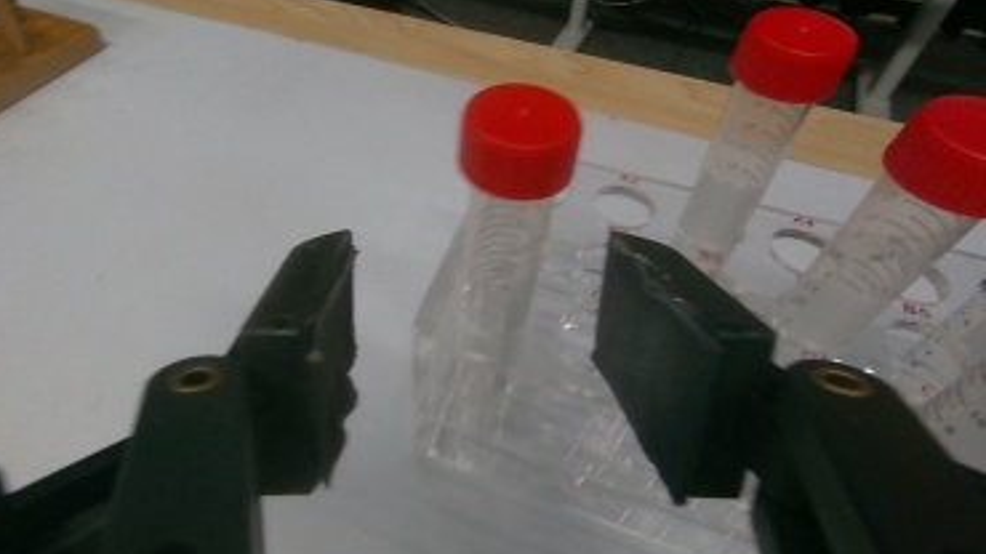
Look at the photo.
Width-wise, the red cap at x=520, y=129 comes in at 1.9 centimetres.
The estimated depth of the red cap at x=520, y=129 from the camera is 9.7 centimetres.
